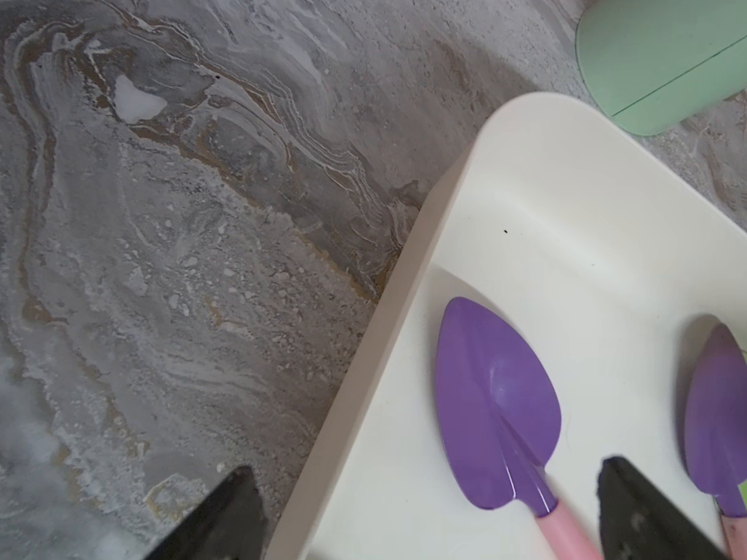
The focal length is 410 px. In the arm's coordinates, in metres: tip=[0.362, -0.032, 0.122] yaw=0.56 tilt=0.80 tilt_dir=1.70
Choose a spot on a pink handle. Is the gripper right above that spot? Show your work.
Pink handle: at (578, 555)
Where the gripper would land: (339, 414)
Gap right in the image: about 0.123 m
Gap up in the image: about -0.070 m
Image right, in the arm's axes = (cos(yaw), sin(yaw)) = (cos(0.56), sin(0.56)) = (0.847, 0.531)
Image up, in the arm's axes = (-sin(yaw), cos(yaw)) = (-0.531, 0.847)
Move = gap right * image right + gap up * image up = 0.123 * (0.847, 0.531) + (-0.070) * (-0.531, 0.847) = (0.141, 0.006) m
Target = tip + move = (0.362, -0.032) + (0.141, 0.006) = (0.503, -0.026) m
Distance to move = sqrt(0.141^2 + 0.006^2) = 0.141 m
Lined up (within 0.02 m)? 0.141 >= 0.02, so no
